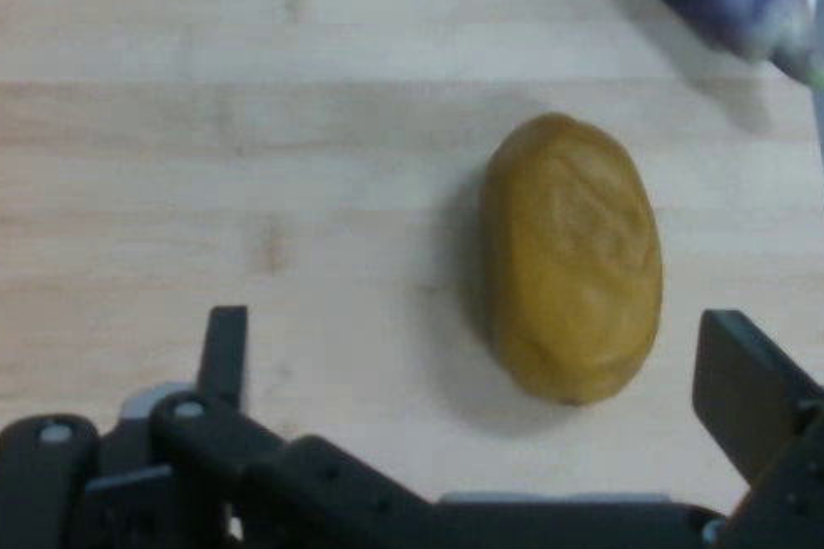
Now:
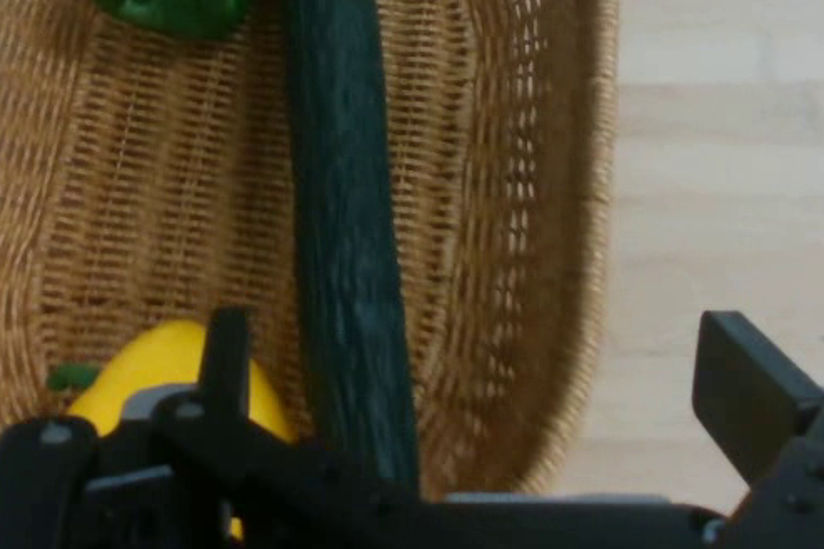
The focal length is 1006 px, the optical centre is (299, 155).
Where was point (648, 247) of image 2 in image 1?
[16, 277]
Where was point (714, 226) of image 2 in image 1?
[96, 250]
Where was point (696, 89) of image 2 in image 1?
[101, 90]
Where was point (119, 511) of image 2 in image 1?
on the gripper
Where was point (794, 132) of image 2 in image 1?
[200, 141]
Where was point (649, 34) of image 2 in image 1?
[58, 25]
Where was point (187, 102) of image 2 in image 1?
out of view
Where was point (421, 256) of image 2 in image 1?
out of view
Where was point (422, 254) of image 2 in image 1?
out of view
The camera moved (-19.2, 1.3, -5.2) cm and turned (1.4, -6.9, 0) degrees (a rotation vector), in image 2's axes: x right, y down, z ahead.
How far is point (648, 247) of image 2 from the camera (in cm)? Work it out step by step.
Match in image 1: (16, 277)
Lens distortion: small
With the camera's turn undone = (16, 277) rotated by (-1.4, 6.9, 0) degrees = (142, 299)
Disparity in x = 142 - 648 = -506 px
Pixels from centre = 142 - 299 = -157 px
Depth = (focal length · move right - pixels from centre · move ahead) / disparity = (1006 · (-19.2) - (-157) · (-5.2)) / (-506) = (-19315.2 - 816.4) / (-506) = -20131.6 / (-506) = 39.8 cm
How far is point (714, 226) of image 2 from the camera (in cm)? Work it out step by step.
Match in image 1: (96, 250)
Lens distortion: small
With the camera's turn undone = (96, 250) rotated by (-1.4, 6.9, 0) degrees = (219, 273)
Disparity in x = 219 - 714 = -495 px
Pixels from centre = 219 - 299 = -80 px
Depth = (focal length · move right - pixels from centre · move ahead) / disparity = (1006 · (-19.2) - (-80) · (-5.2)) / (-495) = (-19315.2 - 416) / (-495) = -19731.2 / (-495) = 39.9 cm
